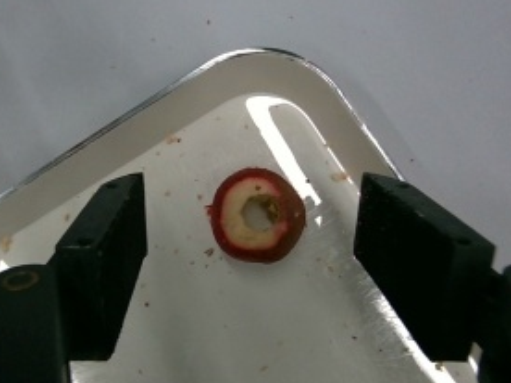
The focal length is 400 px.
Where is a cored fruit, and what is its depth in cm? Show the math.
Position in the image: (258, 215)
Endpoints: (210, 215), (304, 215)
Apparent span = 304 - 210 = 94 px
True span ≈ 2.8 cm
Depth = focal length * true span / apparent span = 400 * 2.8 / 94 = 11.9 cm
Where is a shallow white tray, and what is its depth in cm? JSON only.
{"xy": [241, 328], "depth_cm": 13.0}
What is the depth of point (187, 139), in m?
0.141
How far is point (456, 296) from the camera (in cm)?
6.8
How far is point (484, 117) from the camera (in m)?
0.132
